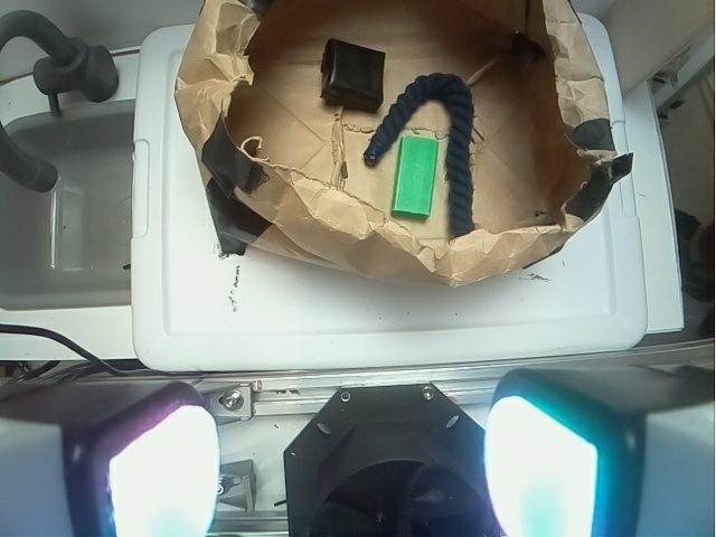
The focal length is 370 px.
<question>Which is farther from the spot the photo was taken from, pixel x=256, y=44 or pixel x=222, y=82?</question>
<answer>pixel x=256, y=44</answer>
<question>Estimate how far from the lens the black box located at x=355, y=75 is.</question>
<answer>27.0 centimetres</answer>
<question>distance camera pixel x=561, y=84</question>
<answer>19.4 centimetres</answer>
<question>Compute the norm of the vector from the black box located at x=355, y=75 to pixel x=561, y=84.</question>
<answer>14.1 centimetres</answer>
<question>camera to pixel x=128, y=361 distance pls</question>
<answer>28.8 centimetres</answer>
